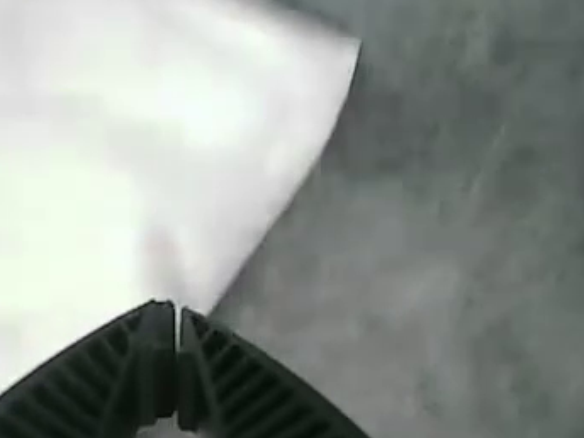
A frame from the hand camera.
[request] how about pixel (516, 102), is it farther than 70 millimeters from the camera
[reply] yes
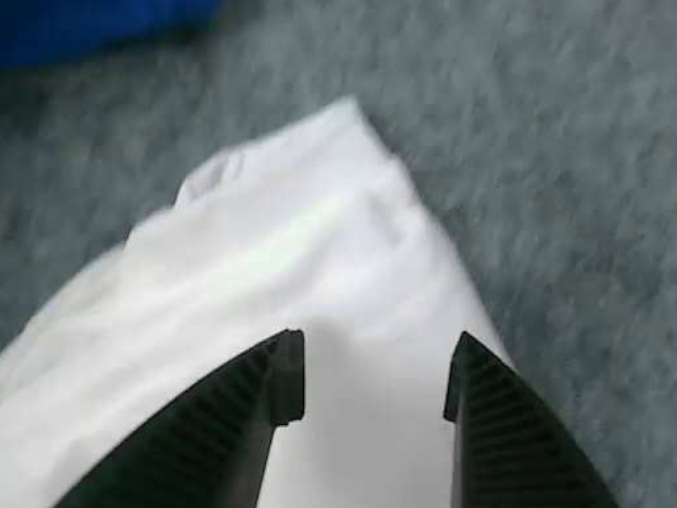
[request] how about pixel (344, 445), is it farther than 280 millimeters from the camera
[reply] no
